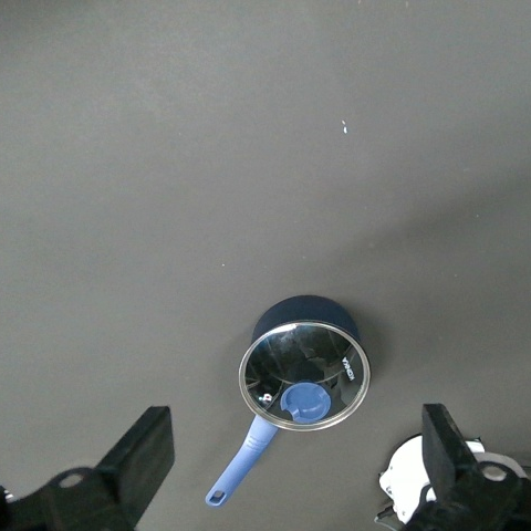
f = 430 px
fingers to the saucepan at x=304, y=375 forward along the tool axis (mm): 375
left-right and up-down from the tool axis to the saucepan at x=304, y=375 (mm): left by 17; down by 106
